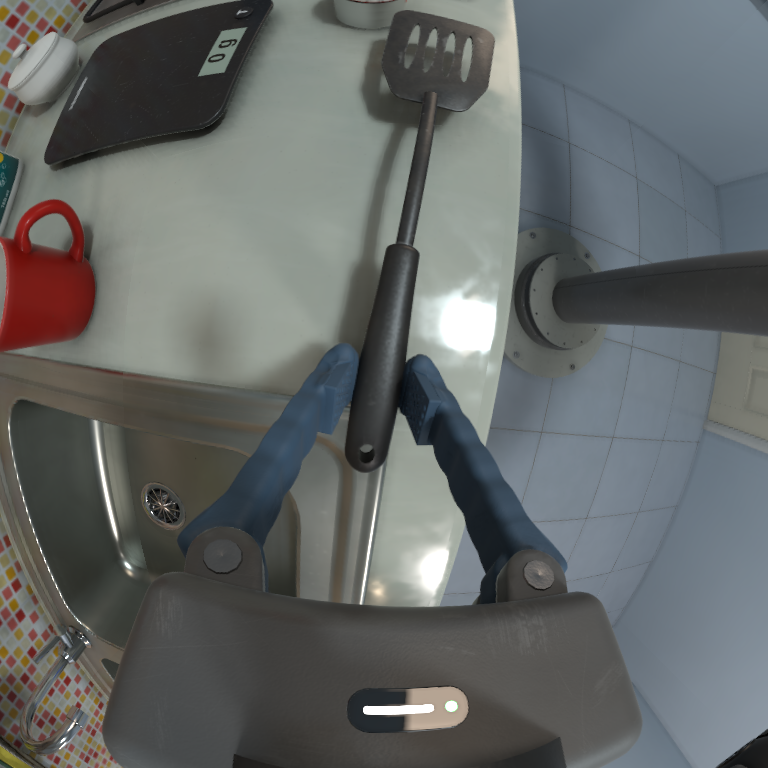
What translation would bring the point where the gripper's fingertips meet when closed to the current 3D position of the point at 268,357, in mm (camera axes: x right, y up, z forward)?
(-74, 14, 35)

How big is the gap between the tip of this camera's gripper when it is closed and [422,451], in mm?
81

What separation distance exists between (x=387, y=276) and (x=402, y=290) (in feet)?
0.034

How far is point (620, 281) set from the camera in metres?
0.619

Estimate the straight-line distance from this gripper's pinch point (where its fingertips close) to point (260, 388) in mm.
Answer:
90

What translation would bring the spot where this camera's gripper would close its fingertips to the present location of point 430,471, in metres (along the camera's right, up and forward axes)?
(0.037, -0.067, 0.057)

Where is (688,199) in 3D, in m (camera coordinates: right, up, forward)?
(1.618, 0.980, 1.031)

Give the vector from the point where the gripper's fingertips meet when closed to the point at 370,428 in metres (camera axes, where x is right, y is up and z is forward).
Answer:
(-0.004, -0.027, -0.006)

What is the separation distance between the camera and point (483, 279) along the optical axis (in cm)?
21.3

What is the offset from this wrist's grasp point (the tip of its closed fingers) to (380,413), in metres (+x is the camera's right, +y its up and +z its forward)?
(0.001, -0.019, -0.007)

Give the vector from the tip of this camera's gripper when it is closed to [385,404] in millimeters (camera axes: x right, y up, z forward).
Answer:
(4, -14, -8)

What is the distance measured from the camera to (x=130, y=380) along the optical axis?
202 mm

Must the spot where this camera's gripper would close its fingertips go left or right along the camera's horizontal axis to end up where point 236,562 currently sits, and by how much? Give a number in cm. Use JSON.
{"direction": "left", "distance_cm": 2.9}

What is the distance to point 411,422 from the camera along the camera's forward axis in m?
0.160

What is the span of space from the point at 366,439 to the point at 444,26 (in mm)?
296

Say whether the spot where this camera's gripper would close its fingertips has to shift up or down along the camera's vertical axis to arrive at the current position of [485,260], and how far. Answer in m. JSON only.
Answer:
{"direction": "up", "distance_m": 0.081}

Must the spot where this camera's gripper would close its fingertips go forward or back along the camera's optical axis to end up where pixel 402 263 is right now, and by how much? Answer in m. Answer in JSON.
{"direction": "back", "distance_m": 0.019}

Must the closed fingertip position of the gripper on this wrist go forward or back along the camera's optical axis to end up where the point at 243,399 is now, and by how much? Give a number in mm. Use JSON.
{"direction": "forward", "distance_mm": 35}

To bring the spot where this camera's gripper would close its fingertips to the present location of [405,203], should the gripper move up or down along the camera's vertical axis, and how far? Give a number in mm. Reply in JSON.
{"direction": "up", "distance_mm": 89}
